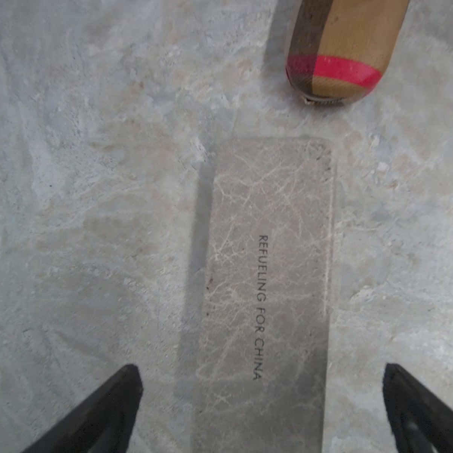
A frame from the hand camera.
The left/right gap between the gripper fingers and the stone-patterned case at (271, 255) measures 4 mm to the right.
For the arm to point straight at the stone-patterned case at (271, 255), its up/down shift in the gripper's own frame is 19 mm up.
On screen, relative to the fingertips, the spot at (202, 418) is lower.
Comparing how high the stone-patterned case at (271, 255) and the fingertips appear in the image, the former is higher.
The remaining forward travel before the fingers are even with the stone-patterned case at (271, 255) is 48 mm.
